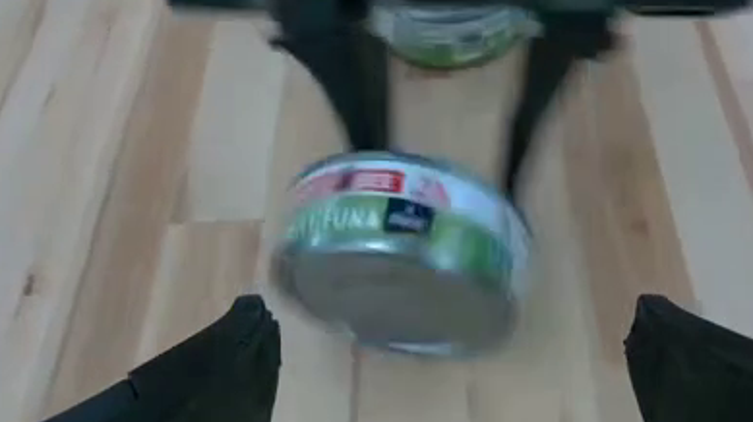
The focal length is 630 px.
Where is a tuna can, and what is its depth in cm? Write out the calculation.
Pixel: (403, 250)
Edges: (284, 229), (525, 277)
Apparent span = sqrt((525 - 284)^2 + (277 - 229)^2) = 246 px
Physical span ≈ 7.8 cm
Distance = focal length * physical span / apparent span = 630 * 7.8 / 246 = 20.0 cm
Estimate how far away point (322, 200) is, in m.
0.193
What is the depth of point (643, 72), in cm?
31.3
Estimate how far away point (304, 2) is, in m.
0.198
